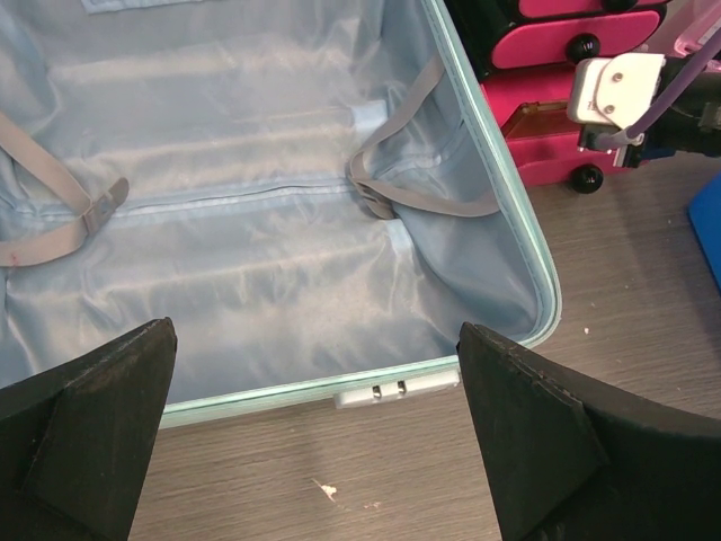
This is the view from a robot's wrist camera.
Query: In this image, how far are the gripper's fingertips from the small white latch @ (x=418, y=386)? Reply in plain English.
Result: Distance from the fingertips to the small white latch @ (x=418, y=386): 7.3 in.
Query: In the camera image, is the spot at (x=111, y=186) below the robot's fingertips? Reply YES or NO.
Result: NO.
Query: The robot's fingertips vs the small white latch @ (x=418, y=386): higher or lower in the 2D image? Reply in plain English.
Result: In the 2D image, the robot's fingertips appear higher than the small white latch @ (x=418, y=386).
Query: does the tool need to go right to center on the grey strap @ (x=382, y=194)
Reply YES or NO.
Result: YES.
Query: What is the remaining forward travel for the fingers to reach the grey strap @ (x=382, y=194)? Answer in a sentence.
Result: The grey strap @ (x=382, y=194) lies ahead of the gripper tips, along the gripper axis, by 10.2 in.
